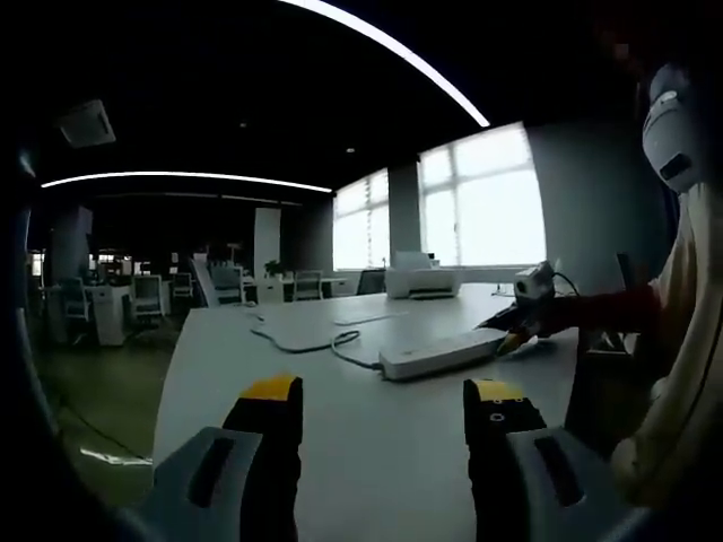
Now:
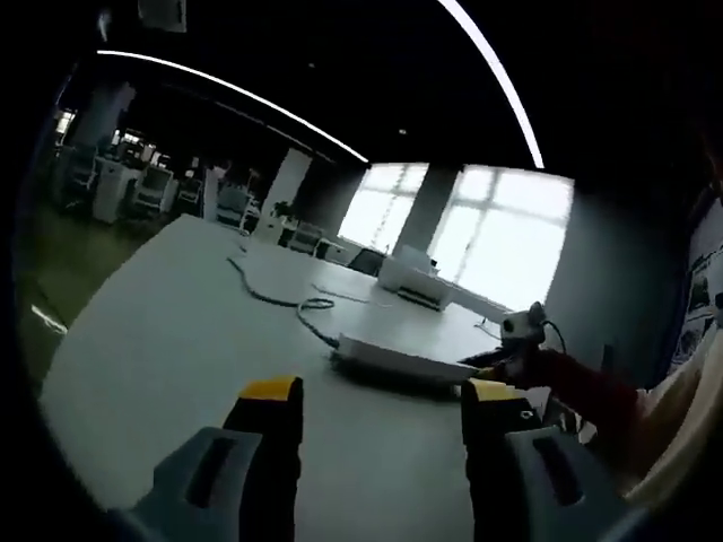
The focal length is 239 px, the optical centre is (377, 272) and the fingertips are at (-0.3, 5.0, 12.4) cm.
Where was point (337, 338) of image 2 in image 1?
[378, 360]
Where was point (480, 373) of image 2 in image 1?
[505, 342]
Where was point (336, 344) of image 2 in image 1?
[380, 367]
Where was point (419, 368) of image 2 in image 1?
[458, 359]
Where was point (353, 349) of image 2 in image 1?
[394, 365]
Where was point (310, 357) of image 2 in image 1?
[363, 386]
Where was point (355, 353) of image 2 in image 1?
[398, 369]
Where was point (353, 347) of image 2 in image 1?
[393, 363]
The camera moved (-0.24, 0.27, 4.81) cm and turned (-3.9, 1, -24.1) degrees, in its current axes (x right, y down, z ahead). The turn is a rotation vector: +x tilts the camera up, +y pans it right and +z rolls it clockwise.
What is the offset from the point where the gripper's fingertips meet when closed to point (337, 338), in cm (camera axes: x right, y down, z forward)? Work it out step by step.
Same point in image 1: (378, 360)
Lens distortion: small
Without the rotation = (378, 360) rotated by (3.9, -1, 24.1) degrees = (342, 335)
Parallax in x = 342 - 337 = 5 px, too small to triangulate
Depth ≈ 36.3 cm
Right of the camera ≈ -6.4 cm
Down from the camera ≈ 10.5 cm
From the fingertips = (right, down, depth) - fingertips = (-6.4, 10.5, 36.3) - (-0.3, 5.0, 12.4) = (-6.1, 5.5, 23.9) cm
Would the fingertips close on that exact spot? no
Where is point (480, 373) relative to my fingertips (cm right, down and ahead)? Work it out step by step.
Same point in image 1: (505, 342)
Lens distortion: too large to triangulate
Depth ≈ 31.5 cm
Right of the camera ≈ 15.7 cm
Down from the camera ≈ 15.4 cm
From the fingertips = (right, down, depth) - fingertips = (15.7, 15.4, 31.5) - (-0.3, 5.0, 12.4) = (16.0, 10.4, 19.1) cm
Would the fingertips close on that exact spot? no
